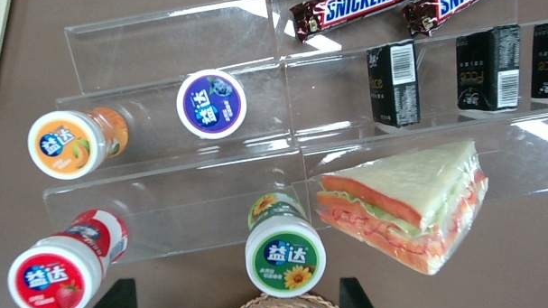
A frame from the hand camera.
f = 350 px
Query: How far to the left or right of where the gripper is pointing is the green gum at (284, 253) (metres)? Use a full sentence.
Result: The TCP must translate sideways to align with the green gum at (284, 253), by 0.024 metres right.
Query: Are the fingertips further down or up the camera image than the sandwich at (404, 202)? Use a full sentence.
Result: The fingertips are further down in the camera image.
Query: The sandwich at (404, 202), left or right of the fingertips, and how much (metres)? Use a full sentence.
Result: Seen from the wrist camera, the sandwich at (404, 202) is offset from the fingertips by 0.099 metres right.
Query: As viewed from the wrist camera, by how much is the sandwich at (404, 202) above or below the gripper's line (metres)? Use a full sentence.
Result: Seen from the wrist camera, the sandwich at (404, 202) sits off the gripper axis vertically, at 0.019 metres up.
